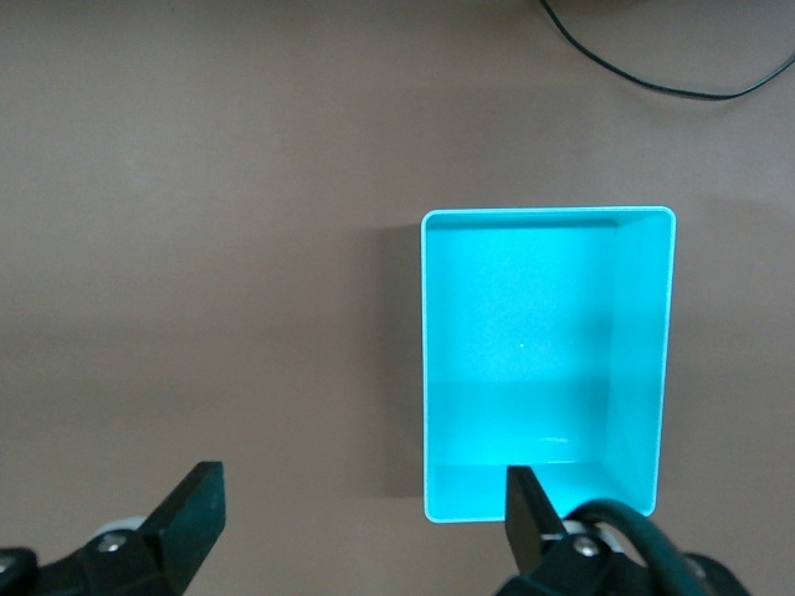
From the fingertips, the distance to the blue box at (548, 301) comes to 0.442 meters.
